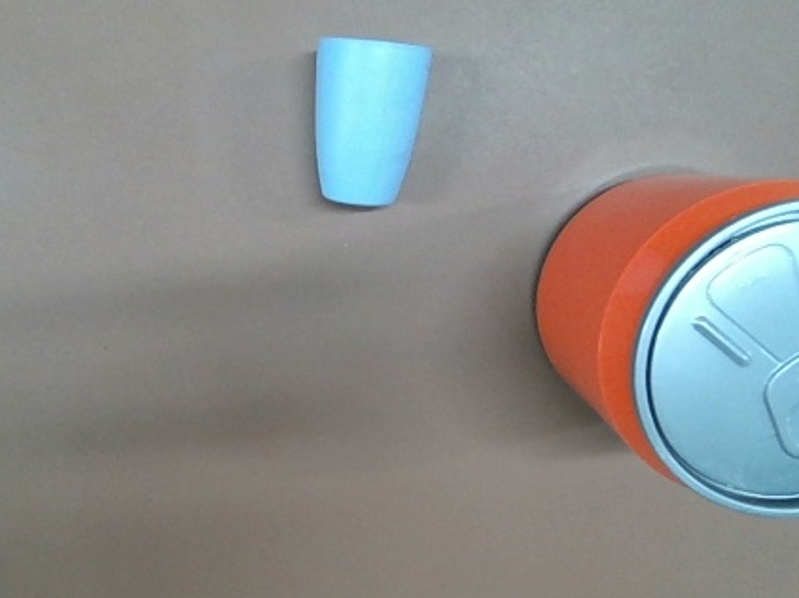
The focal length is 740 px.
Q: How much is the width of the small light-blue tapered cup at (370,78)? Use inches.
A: About 2.8 inches
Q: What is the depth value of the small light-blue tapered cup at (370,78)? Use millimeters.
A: About 479 millimeters
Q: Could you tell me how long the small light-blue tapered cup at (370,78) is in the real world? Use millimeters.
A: About 109 millimeters
